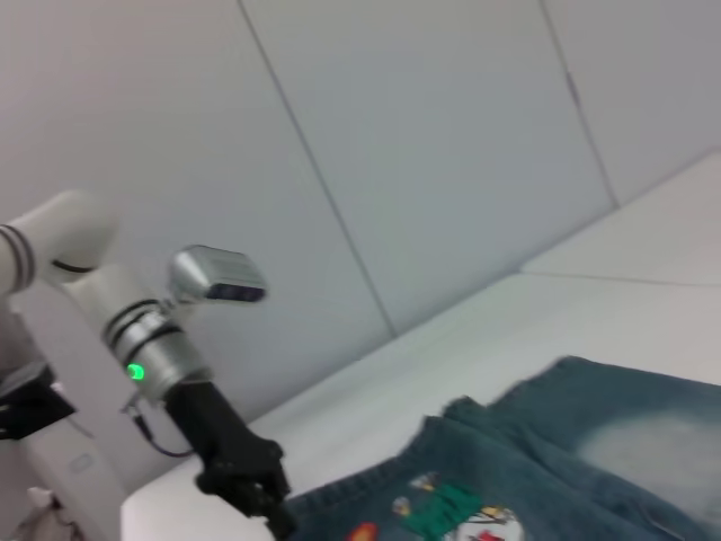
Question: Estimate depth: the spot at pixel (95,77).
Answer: 77cm

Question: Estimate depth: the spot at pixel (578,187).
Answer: 99cm

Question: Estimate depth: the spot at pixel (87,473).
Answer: 147cm

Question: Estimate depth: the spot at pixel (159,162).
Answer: 81cm

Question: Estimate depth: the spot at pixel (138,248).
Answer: 81cm

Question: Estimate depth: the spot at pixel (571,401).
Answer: 56cm

